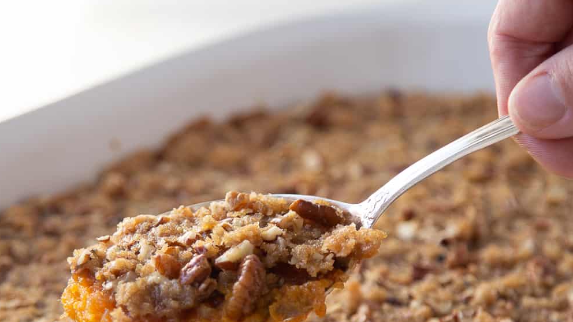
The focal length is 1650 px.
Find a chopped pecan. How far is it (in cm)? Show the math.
Pixel: (246, 288)
Edges: (235, 319), (257, 256)
Size in pixels = sqrt((257 - 235)**2 + (319 - 256)**2) = 67 px
Actual size ~ 1.6 cm
Depth = focal length * actual size / size in pixels = 1650 * 1.6 / 67 = 39.4 cm
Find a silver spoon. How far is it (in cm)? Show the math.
Pixel: (415, 172)
Edges: (190, 206), (515, 128)
Size in pixels = sqrt((515 - 190)**2 + (206 - 128)**2) = 334 px
Actual size ~ 9.0 cm
Depth = focal length * actual size / size in pixels = 1650 * 9.0 / 334 = 44.5 cm
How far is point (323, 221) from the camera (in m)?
0.426
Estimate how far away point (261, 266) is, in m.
0.405
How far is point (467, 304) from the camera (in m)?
0.470
